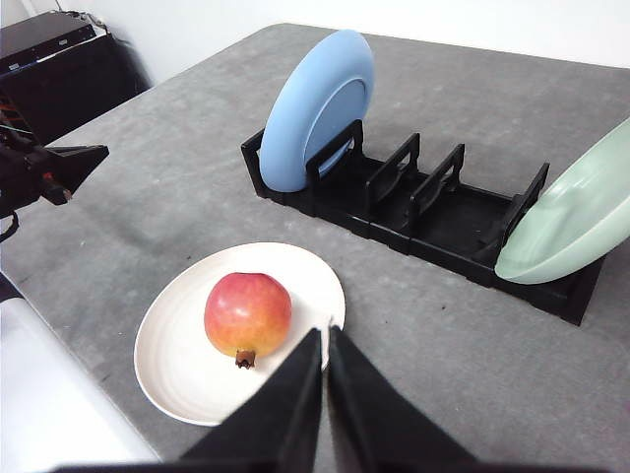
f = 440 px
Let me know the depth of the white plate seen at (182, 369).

Roughly 0.414 m from the viewpoint.

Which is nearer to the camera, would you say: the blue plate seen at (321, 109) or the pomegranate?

That's the pomegranate.

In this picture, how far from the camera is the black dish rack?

0.490 m.

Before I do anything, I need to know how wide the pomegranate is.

Best guess: 0.079 m.

